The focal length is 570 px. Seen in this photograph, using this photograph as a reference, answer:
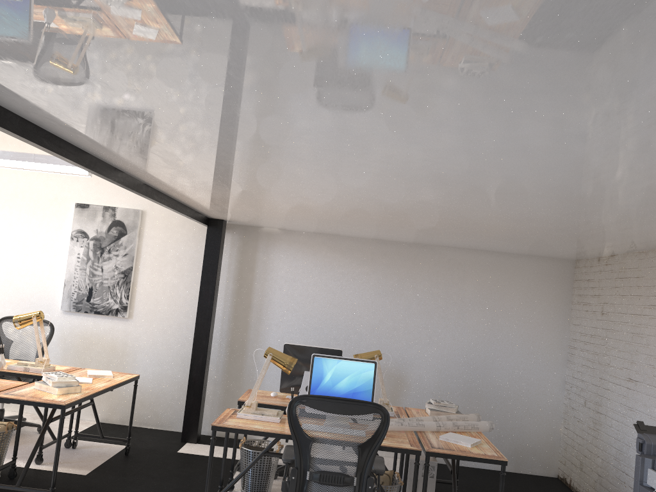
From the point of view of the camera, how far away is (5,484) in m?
4.18

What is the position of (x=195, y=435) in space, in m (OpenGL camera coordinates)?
(-1.34, -1.81, -5.71)

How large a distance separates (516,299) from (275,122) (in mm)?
4601

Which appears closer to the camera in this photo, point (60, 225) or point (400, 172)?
point (400, 172)

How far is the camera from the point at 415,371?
604 centimetres

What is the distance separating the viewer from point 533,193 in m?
2.89

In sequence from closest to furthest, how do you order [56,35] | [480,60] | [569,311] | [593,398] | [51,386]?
[480,60] → [56,35] → [51,386] → [593,398] → [569,311]

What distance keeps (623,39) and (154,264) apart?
221 inches

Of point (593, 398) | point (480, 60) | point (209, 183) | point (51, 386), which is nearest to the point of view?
point (480, 60)

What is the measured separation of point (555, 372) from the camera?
5987mm

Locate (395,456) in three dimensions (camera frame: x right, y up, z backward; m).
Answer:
(0.59, -1.76, -4.96)

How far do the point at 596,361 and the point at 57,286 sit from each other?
5.58 metres

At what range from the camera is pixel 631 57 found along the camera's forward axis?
1299mm

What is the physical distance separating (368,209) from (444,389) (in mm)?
2784

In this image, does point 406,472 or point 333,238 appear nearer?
point 406,472

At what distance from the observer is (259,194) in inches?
154

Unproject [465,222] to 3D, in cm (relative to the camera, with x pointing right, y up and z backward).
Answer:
(101, 24, -418)

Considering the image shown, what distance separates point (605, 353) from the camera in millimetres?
5151

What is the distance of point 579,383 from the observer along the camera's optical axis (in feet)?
18.5

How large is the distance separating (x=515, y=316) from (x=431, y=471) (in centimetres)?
227

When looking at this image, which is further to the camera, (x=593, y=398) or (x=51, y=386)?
(x=593, y=398)

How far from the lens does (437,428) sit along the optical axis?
417 centimetres

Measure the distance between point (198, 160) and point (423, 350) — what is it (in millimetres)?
3812
